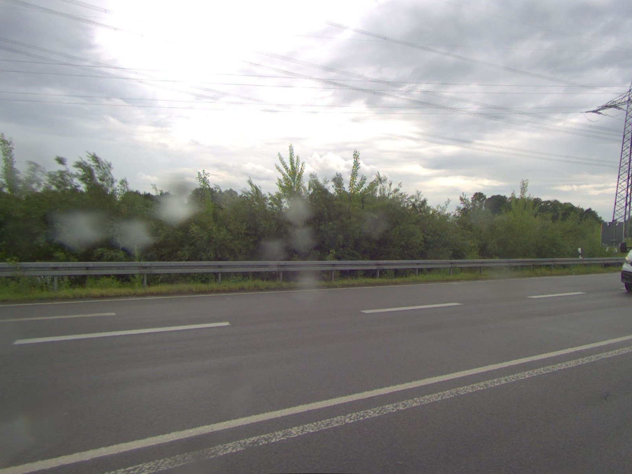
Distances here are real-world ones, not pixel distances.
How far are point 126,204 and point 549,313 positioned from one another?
14.1 metres

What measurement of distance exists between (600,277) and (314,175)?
13321 millimetres

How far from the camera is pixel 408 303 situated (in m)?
8.99

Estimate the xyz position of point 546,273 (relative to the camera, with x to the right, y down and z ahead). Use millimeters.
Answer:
(11147, 1673, 18715)

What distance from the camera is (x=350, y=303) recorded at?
28.8 ft

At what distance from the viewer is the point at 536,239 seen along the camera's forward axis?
2584 centimetres

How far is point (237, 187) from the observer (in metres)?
18.9

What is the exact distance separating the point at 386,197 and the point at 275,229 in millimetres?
5572

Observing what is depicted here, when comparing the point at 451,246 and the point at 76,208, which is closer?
the point at 76,208

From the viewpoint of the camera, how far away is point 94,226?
1421 centimetres

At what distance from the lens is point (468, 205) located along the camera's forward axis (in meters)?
27.4

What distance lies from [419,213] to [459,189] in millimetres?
6508

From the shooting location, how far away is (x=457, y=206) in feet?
92.7

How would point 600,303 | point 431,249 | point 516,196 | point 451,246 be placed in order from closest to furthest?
point 600,303, point 431,249, point 451,246, point 516,196

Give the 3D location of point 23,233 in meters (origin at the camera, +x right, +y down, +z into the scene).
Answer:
(-9.91, -0.11, 13.21)

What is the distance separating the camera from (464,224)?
2601 cm

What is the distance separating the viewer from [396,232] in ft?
64.7

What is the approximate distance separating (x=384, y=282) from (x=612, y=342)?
7775mm

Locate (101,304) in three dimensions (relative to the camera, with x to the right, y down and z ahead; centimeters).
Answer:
(-448, 136, 814)

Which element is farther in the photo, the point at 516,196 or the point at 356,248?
the point at 516,196

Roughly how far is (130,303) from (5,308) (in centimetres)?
220

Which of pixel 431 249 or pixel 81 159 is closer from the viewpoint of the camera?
pixel 81 159

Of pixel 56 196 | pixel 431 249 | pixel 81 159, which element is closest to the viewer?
pixel 56 196
